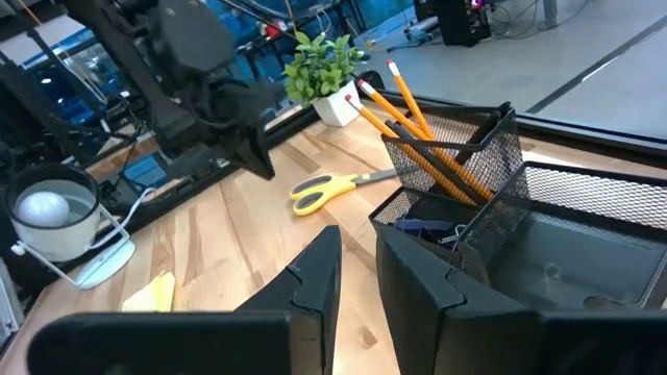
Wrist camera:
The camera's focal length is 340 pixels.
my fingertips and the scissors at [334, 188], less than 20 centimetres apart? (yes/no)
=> no
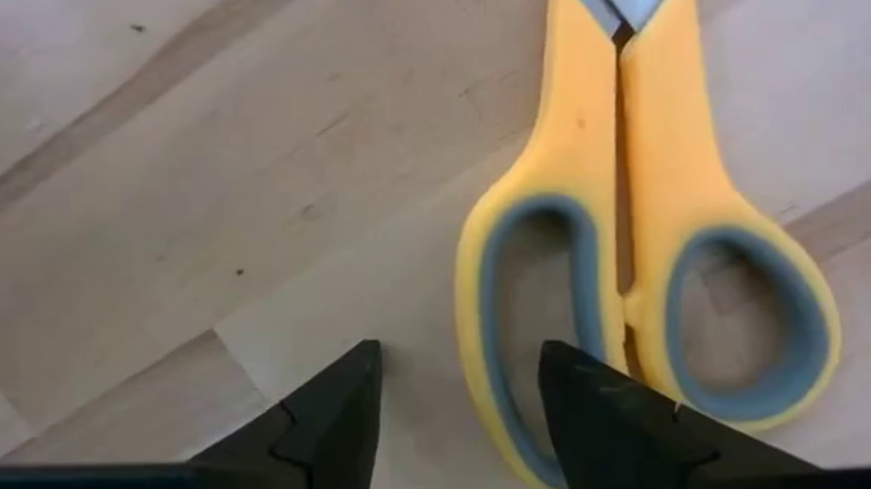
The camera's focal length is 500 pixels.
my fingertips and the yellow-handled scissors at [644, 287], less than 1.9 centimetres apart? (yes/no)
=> no
